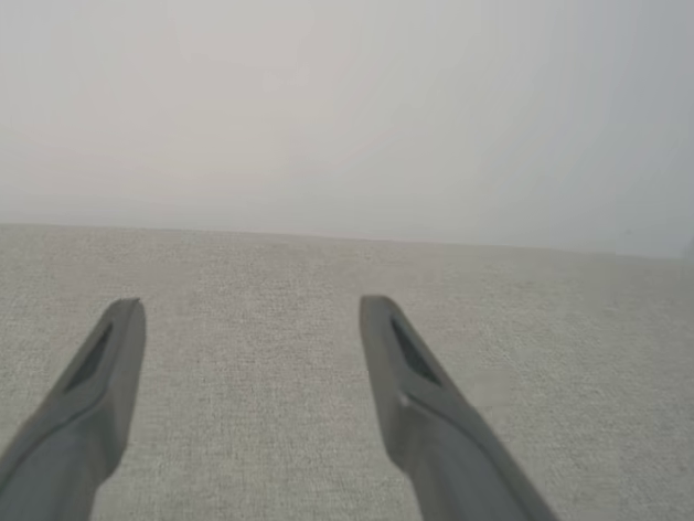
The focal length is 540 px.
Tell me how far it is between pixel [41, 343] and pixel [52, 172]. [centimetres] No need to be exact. Approximately 33 cm.
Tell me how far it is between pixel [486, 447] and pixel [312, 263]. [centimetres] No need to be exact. Approximately 34 cm.
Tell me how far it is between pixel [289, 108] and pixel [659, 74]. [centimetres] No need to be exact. Approximately 43 cm.
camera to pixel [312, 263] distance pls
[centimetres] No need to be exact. Maybe 41 cm.
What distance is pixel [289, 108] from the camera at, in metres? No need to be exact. That's 0.58 m.
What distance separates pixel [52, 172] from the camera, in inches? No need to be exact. It's 22 in away.
